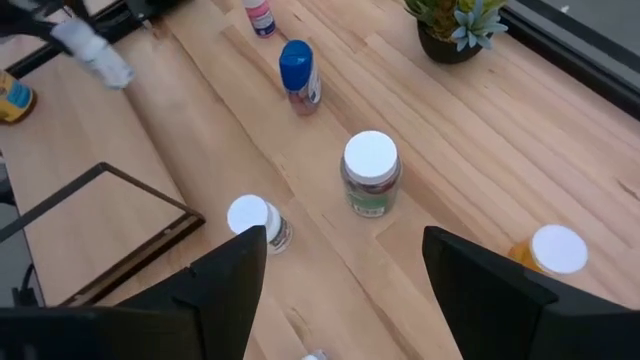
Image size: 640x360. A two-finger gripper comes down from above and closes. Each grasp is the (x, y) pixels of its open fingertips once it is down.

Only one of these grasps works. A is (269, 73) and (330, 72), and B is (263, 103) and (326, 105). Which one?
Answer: A

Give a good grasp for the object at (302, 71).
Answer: [[277, 74], [322, 73]]

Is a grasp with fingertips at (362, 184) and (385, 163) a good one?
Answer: No

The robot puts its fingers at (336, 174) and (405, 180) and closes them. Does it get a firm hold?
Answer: Yes

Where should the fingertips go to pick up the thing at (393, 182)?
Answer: [[332, 171], [410, 169]]

